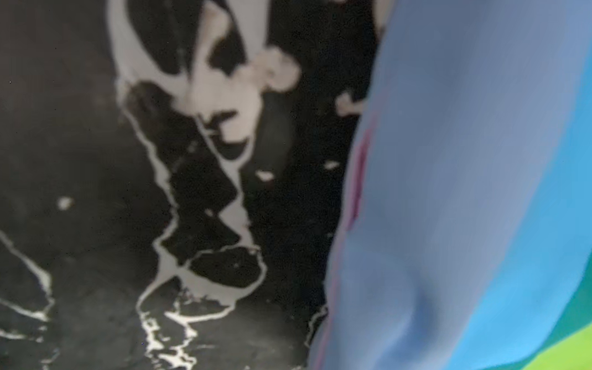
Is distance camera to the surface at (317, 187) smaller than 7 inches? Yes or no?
Yes.
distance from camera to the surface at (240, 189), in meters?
About 0.077 meters.
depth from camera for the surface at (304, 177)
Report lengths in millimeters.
About 77 millimeters.
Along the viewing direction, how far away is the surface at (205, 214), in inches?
About 3.1 inches.
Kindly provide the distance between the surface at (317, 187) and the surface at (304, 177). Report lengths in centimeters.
About 0.4 centimeters.
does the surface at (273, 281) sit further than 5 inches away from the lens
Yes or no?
No.
